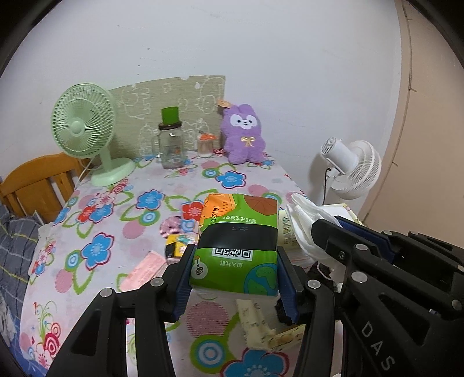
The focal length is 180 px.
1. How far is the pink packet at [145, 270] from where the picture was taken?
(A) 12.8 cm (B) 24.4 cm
(B) 24.4 cm
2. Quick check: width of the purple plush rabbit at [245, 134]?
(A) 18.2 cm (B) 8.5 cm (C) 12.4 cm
(C) 12.4 cm
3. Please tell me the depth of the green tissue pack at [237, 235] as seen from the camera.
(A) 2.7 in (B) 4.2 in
(B) 4.2 in
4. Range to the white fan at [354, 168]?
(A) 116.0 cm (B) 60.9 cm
(B) 60.9 cm
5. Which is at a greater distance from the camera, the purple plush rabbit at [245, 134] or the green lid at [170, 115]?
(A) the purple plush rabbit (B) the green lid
(A) the purple plush rabbit
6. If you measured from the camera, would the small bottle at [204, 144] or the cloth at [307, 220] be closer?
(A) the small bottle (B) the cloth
(B) the cloth
